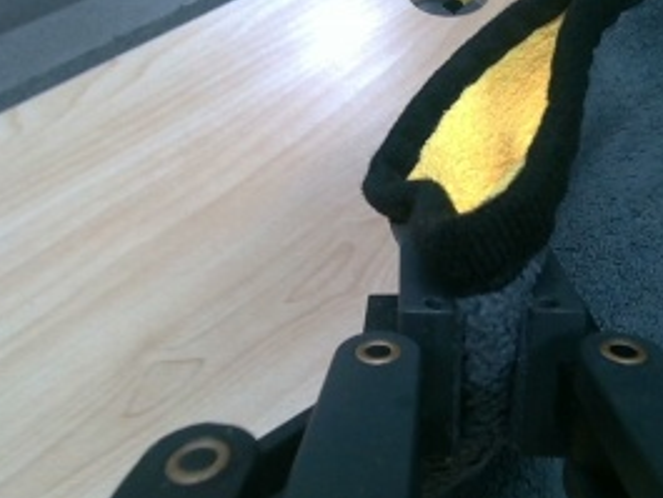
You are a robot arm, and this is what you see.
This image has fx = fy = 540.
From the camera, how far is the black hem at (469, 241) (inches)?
Roughly 3.1in.
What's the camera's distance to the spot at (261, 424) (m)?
0.197m or so.
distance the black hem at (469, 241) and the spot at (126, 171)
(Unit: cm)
About 22.5cm apart.
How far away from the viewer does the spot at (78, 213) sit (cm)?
About 25.9cm.
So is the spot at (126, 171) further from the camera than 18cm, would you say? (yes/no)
yes
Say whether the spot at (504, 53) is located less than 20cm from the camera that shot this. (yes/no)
yes
